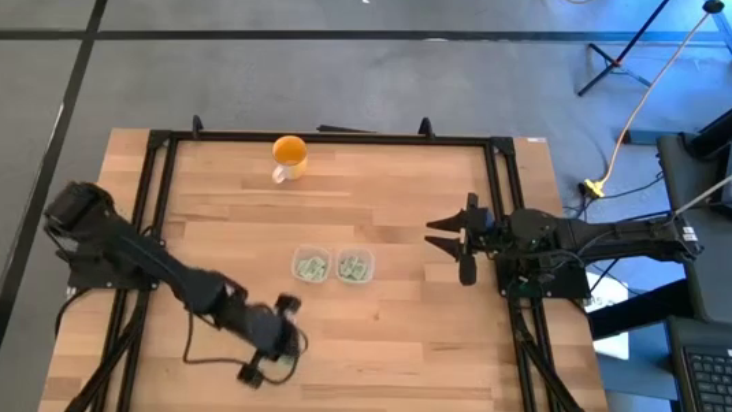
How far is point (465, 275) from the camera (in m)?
0.820
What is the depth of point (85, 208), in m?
0.685
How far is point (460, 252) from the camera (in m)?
0.849
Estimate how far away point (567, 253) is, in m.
0.799
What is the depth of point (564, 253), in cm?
79.6
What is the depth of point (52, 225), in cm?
66.9
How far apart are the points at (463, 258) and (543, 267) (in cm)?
20.6
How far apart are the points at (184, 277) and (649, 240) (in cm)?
83.4
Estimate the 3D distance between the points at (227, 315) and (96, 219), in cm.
27.2
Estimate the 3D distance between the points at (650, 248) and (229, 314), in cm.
81.6
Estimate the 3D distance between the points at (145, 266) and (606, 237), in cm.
81.2
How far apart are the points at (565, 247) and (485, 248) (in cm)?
13.9
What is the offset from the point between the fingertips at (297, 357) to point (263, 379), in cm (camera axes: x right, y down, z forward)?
-5.6, 0.8, -9.3
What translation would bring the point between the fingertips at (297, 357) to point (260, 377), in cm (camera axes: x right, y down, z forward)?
-6.1, 0.1, -9.7
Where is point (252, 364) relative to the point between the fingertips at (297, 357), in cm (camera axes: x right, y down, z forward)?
-7.8, -1.6, -8.3
